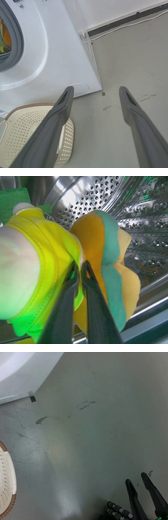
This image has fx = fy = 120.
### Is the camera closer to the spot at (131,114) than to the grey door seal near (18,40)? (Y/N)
Y.

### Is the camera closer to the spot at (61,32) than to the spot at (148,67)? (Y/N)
Y.

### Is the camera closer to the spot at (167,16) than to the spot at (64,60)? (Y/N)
N.

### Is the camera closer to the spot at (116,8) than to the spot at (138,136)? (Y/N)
N.

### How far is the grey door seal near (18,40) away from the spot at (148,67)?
Approx. 58.7 centimetres.

